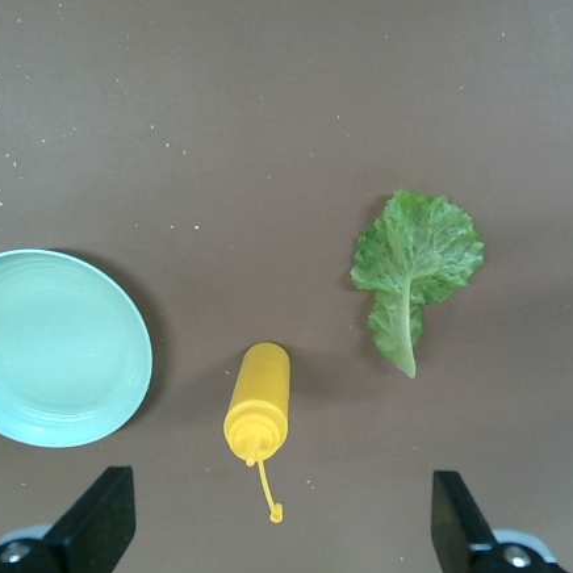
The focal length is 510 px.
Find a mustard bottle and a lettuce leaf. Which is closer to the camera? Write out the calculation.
Mustard bottle: at (258, 413), depth ~ 36.5 cm
Lettuce leaf: at (421, 251), depth ~ 47.1 cm
Compare the depths: 36.5 < 47.1
Closer: mustard bottle
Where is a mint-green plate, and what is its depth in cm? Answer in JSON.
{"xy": [45, 346], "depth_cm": 49.2}
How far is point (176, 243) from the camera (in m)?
0.48
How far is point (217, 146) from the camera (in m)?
0.45
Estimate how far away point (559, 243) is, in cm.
49.2
